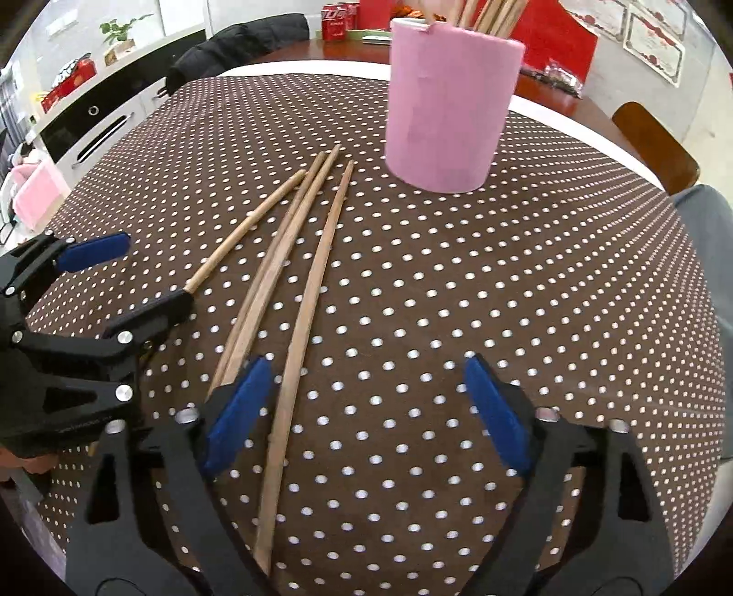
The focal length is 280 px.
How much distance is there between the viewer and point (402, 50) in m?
0.114

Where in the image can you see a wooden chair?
[656, 141]

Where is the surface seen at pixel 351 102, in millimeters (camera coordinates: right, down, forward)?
(-17, -191, 257)

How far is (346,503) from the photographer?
8.7 centimetres

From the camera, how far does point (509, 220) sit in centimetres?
16.6

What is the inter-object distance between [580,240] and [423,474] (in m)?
0.182

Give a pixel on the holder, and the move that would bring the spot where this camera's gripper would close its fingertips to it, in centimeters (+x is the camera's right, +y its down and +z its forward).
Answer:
(450, 101), offset (4.3, -13.4, -0.4)

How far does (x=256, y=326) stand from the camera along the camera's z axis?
0.126 metres

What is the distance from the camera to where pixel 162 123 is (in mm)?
272

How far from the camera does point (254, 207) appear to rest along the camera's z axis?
16.9 centimetres

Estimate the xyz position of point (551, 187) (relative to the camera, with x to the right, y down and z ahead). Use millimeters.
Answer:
(152, -80, 188)

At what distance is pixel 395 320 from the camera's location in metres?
0.130

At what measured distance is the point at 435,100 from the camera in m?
0.127

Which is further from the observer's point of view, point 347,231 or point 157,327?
point 347,231

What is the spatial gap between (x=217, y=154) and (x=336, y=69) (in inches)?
9.95

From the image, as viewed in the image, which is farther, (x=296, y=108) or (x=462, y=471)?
(x=296, y=108)

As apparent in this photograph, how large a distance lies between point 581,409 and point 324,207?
0.186 metres

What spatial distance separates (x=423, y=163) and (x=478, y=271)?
0.076 metres

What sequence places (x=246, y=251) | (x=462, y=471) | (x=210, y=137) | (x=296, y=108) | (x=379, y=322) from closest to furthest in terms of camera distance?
(x=462, y=471), (x=379, y=322), (x=246, y=251), (x=210, y=137), (x=296, y=108)
